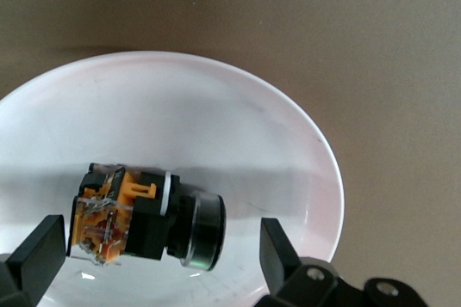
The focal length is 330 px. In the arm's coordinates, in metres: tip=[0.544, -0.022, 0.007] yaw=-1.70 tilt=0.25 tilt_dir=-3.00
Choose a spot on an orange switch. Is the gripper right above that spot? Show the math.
Orange switch: at (146, 217)
Going straight down, the gripper lands at: (165, 225)
Offset right in the picture: about -0.008 m
Offset up in the picture: about 0.020 m
Picture right, in the arm's axes = (cos(yaw), sin(yaw)) = (cos(-1.70), sin(-1.70)) = (-0.129, -0.992)
Picture up, in the arm's axes = (-sin(yaw), cos(yaw)) = (0.992, -0.129)
Move = offset right * picture right + offset up * picture up = -0.008 * (-0.129, -0.992) + 0.020 * (0.992, -0.129) = (0.021, 0.005) m
New position = tip + move = (0.544, -0.022) + (0.021, 0.005) = (0.565, -0.017) m
Length of the move = sqrt(0.021^2 + 0.005^2) = 0.022 m
Lined up (within 0.02 m)? 0.022 >= 0.02, so no
